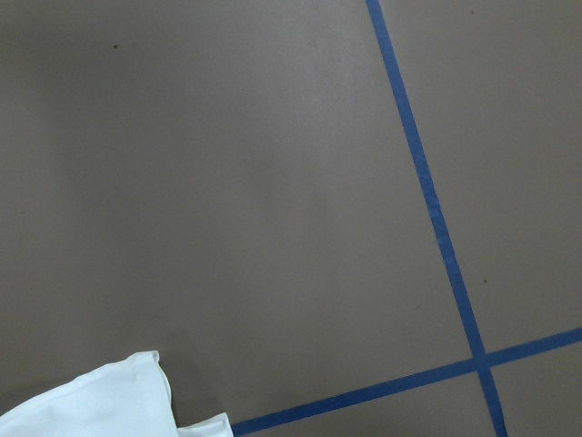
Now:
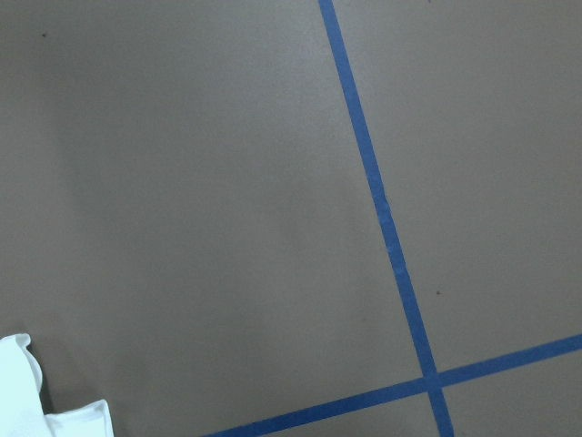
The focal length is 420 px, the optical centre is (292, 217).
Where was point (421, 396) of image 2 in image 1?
[471, 375]
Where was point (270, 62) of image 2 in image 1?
[326, 70]
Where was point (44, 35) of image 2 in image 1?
[115, 47]
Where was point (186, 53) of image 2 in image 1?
[248, 62]
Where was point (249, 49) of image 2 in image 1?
[306, 58]
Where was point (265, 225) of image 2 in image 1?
[325, 220]
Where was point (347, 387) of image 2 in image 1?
[403, 367]
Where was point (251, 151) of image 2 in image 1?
[310, 153]
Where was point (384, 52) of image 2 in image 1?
[431, 60]
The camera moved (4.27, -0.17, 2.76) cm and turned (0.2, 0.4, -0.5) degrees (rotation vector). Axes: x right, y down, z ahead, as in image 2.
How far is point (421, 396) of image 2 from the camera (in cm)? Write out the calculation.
In image 1: (471, 375)
Lens distortion: small
Without the rotation = (471, 375) rotated by (-0.2, -0.4, 0.5) degrees = (466, 378)
Disparity in x = 466 - 421 = 45 px
Pixels from centre = 466 - 292 = 174 px
Depth = (focal length · move right - pixels from centre · move ahead) / disparity = (420 · 4.27 - 174 · 2.76) / 45 = (1793.4 - 480.24) / 45 = 1313.16 / 45 = 29.2 cm
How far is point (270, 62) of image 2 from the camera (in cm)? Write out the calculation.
In image 1: (326, 70)
Lens distortion: small
Without the rotation = (326, 70) rotated by (-0.2, -0.4, 0.5) degrees = (324, 72)
Disparity in x = 324 - 270 = 54 px
Pixels from centre = 324 - 292 = 32 px
Depth = (focal length · move right - pixels from centre · move ahead) / disparity = (420 · 4.27 - 32 · 2.76) / 54 = (1793.4 - 88.32) / 54 = 1705.08 / 54 = 31.6 cm
